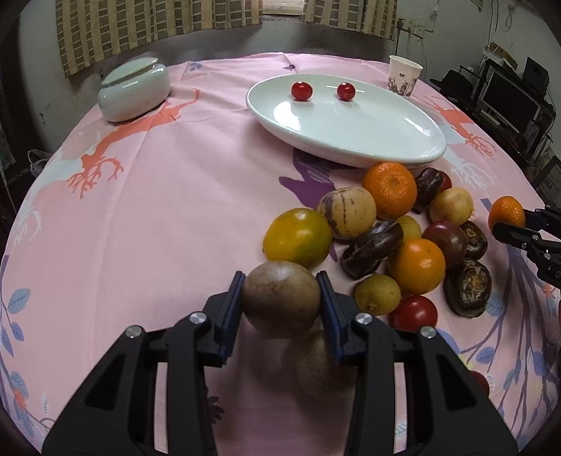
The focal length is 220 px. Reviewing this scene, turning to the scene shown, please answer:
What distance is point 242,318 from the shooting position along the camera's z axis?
0.410ft

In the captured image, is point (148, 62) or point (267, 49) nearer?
point (148, 62)

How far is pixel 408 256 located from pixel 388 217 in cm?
4.7

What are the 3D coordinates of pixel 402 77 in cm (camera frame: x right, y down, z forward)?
(23.8, -28.8, 30.4)

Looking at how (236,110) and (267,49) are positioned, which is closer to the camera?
(236,110)

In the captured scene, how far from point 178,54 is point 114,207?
928mm

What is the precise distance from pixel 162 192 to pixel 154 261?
0.070m

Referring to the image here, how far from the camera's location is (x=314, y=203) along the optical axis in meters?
0.179

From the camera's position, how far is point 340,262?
0.488ft

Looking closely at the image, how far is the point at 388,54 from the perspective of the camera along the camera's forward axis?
31.39 inches

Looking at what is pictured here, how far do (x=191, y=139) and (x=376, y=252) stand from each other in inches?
8.70

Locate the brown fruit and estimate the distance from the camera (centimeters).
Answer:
[281,298], 9.5 centimeters

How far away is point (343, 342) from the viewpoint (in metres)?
0.070

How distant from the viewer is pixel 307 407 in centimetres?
9.3

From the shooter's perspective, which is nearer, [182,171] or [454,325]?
[454,325]

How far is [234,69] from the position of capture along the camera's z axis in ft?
1.215

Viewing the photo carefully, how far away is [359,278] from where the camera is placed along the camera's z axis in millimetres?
141

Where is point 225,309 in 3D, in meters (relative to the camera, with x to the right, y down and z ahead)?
(-0.022, 0.034, 0.084)
